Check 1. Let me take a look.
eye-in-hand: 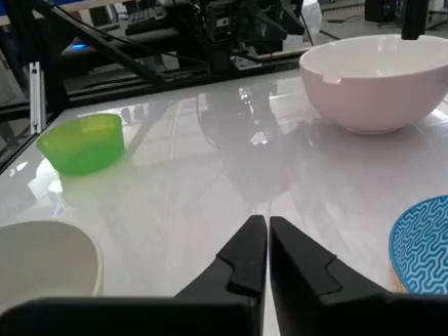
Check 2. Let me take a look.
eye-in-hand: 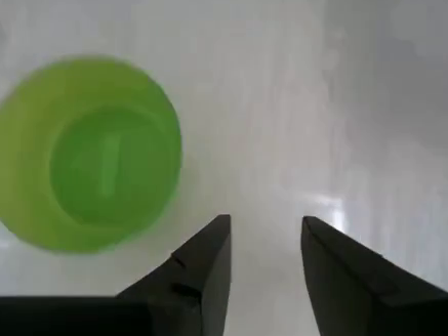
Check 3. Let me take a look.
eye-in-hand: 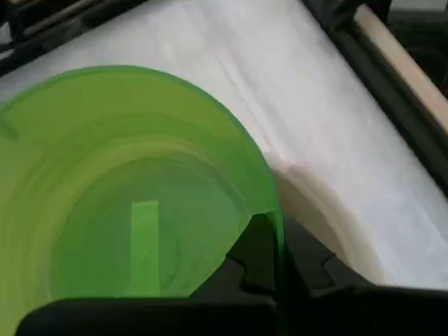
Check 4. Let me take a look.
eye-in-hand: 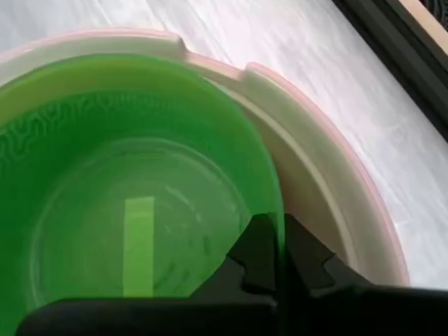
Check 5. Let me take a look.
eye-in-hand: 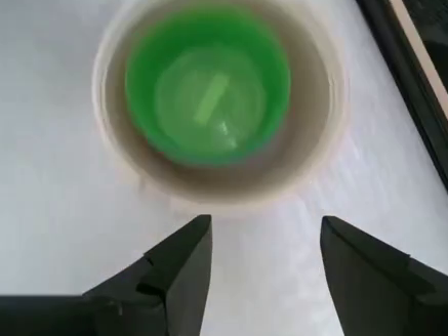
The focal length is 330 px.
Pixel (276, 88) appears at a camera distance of 27cm.
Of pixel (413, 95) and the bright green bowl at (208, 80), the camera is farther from pixel (413, 95).
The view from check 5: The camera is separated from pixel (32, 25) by 36cm.
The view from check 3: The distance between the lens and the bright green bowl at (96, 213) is 15cm.
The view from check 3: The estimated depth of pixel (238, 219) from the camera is 14cm.
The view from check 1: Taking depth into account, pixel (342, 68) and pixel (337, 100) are 13cm apart.
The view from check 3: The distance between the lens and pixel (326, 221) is 26cm.
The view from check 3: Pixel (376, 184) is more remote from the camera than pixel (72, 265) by 12cm.
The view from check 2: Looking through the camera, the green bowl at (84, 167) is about 25cm away.
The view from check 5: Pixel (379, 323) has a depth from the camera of 7cm.
